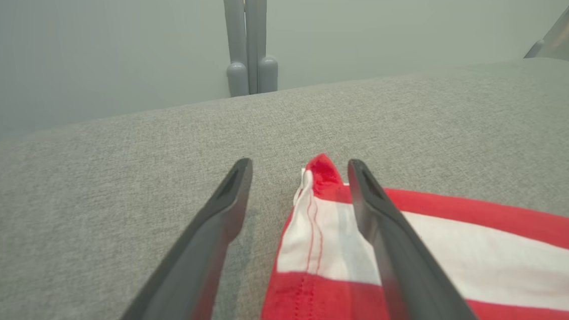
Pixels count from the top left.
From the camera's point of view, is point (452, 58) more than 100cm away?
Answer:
No.
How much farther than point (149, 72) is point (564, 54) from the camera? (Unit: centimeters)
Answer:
32.5cm.
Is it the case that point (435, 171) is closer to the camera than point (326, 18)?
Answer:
Yes.
